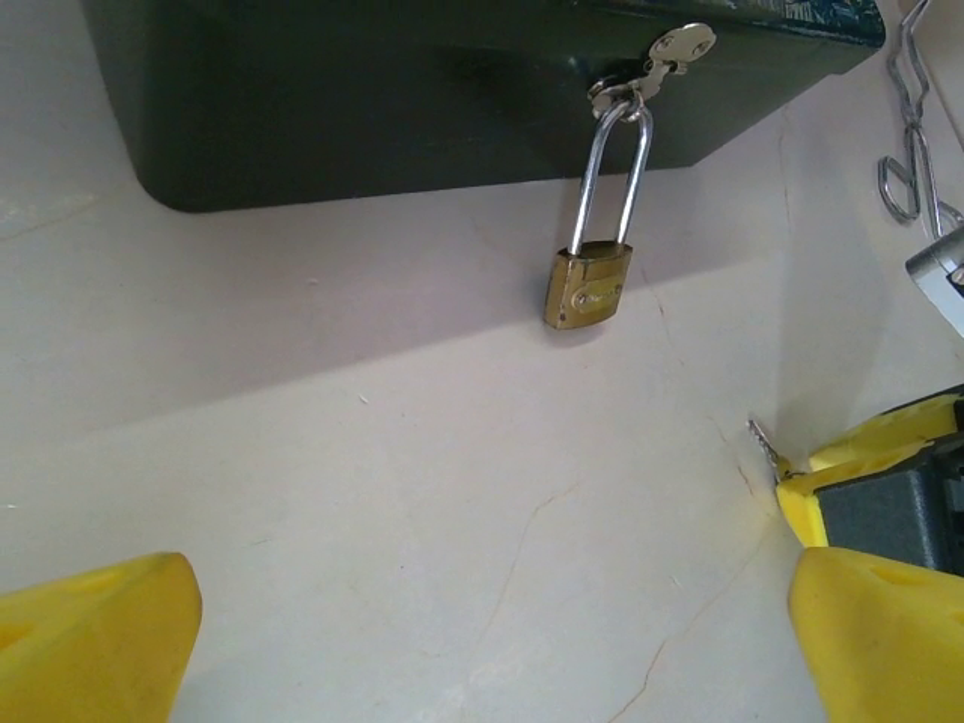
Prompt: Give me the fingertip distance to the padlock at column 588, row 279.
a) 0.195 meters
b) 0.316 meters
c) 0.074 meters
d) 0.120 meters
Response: d

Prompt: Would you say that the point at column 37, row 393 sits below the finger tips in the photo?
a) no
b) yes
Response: a

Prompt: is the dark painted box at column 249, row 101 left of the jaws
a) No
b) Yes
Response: b

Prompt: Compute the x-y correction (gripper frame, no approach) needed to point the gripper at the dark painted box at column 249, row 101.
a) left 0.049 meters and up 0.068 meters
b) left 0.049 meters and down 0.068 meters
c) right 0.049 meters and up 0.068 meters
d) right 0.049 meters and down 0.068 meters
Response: a

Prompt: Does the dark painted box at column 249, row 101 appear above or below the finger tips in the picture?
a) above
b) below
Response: a

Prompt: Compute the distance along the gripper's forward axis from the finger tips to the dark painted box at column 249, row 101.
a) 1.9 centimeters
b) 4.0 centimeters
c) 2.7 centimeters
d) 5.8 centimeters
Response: d

